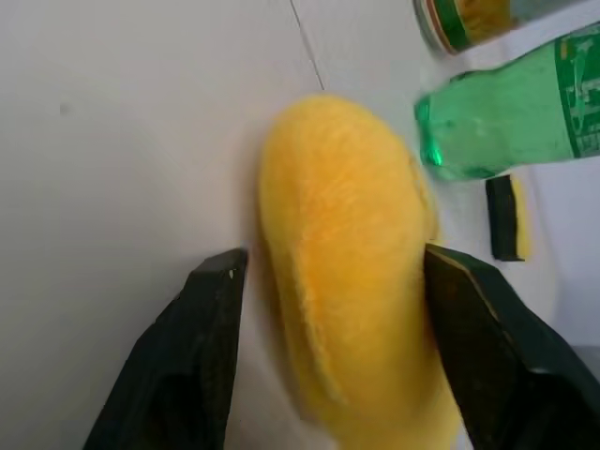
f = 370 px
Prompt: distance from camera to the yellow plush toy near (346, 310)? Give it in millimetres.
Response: approximately 80 mm

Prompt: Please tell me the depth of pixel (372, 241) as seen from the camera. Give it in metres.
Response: approximately 0.085 m

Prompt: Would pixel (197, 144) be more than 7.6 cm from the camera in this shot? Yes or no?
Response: yes

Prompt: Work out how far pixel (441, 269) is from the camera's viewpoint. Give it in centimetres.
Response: approximately 8.4 cm

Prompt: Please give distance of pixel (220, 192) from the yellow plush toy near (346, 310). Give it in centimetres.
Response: approximately 5.0 cm

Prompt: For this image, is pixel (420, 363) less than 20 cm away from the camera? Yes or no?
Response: yes

